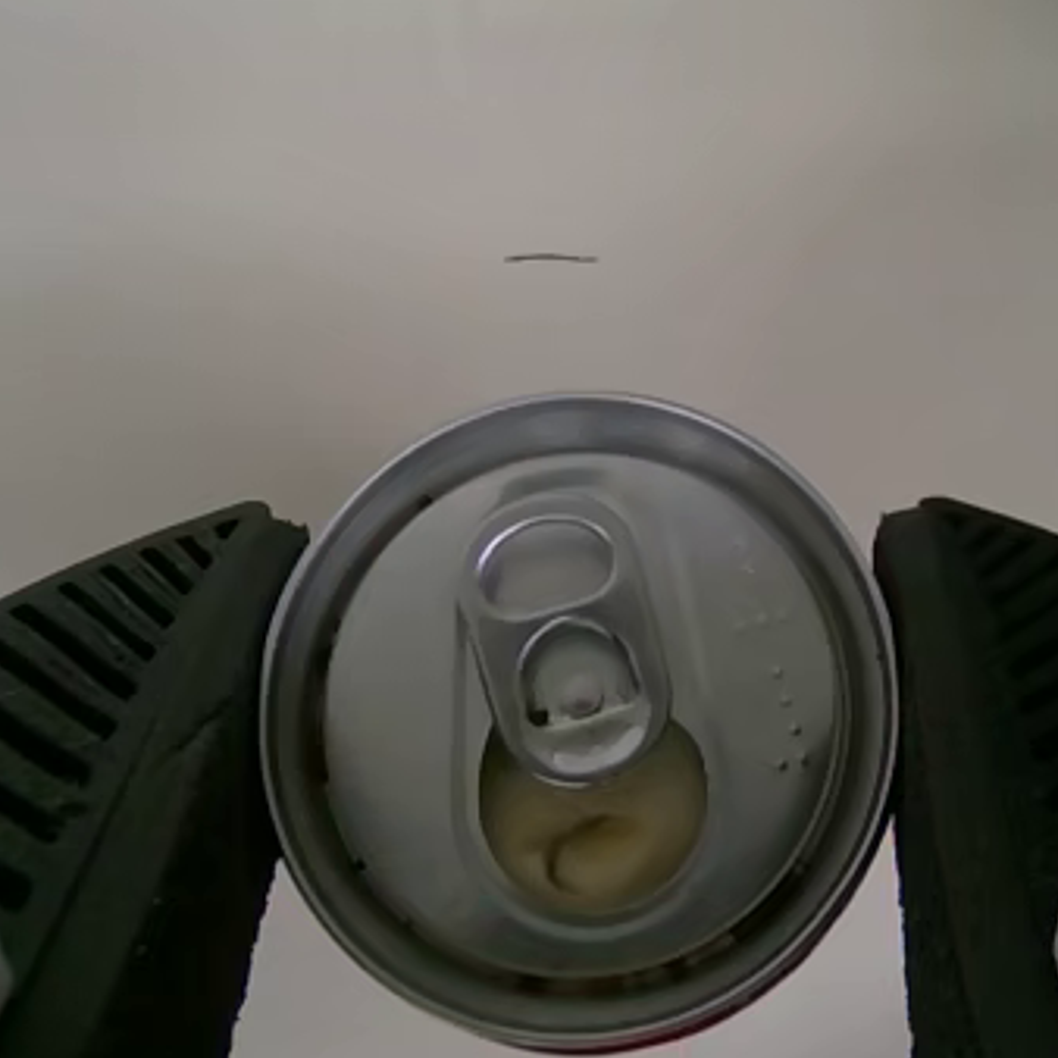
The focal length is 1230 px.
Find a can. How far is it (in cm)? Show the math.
Location: (746, 630)
Endpoints: (577, 395), (577, 1053)
Size in pixels = 1053 − 395 = 658 px
Real size ≈ 5.7 cm
Depth = focal length × real size / size in pixels = 1230 × 5.7 / 658 = 10.7 cm
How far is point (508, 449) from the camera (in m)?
0.12
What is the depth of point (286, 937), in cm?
26.7
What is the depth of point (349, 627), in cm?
10.9
